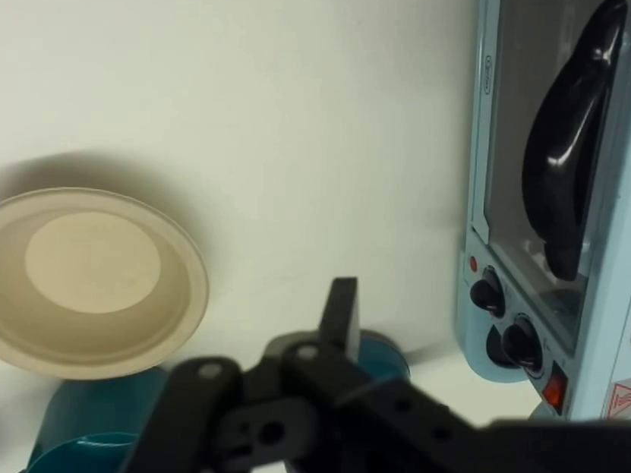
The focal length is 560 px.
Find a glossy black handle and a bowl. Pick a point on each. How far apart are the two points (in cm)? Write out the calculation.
Glossy black handle: pixel (565, 134), depth ≈ 23.2 cm
Bowl: pixel (79, 284), depth ≈ 40.6 cm
Gap across the image ≈ 31.2 cm
Depth gap = 40.6 - 23.2 = 17.4 cm
Distance = sqrt(gap across the image^2 + depth gap^2) = sqrt(31.2^2 + 17.4^2) = 35.7 cm
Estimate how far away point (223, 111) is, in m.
0.373
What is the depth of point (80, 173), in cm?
36.8
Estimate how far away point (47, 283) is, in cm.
40.0
